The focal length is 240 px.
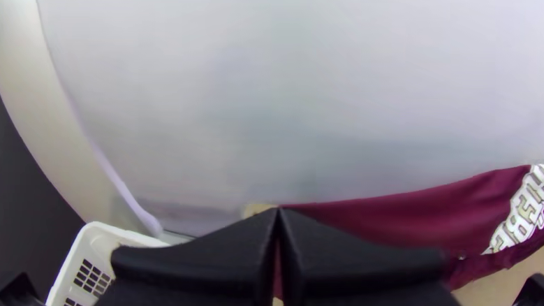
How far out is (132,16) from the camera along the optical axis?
1.024 feet

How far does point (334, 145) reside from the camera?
0.466m

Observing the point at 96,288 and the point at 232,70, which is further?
the point at 96,288

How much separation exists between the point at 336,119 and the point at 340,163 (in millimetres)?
114

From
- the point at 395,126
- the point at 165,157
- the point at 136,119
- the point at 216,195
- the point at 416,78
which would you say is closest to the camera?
the point at 416,78

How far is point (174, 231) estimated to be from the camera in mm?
806

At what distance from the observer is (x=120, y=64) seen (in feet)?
1.240

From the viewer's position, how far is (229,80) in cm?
39.3

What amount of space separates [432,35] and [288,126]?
1.008 ft

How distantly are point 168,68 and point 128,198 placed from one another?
20.50 inches

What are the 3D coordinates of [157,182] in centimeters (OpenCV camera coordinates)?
(-31.8, 8.3, 61.4)

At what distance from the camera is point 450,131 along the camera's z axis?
398mm

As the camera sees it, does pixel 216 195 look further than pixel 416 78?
Yes

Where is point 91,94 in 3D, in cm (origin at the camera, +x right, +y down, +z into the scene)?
(-41.4, -13.2, 42.8)

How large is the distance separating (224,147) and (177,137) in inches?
4.20

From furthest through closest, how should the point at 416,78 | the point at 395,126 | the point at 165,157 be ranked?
the point at 165,157, the point at 395,126, the point at 416,78

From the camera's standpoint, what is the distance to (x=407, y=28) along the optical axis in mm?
289

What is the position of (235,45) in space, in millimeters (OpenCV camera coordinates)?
(-57, -168, 349)

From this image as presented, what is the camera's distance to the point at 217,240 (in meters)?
0.060

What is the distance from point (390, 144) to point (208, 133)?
0.370 meters

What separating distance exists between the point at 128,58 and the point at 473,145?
74.3cm

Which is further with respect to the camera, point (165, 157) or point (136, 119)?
point (165, 157)

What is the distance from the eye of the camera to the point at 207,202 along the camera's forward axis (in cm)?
64.2
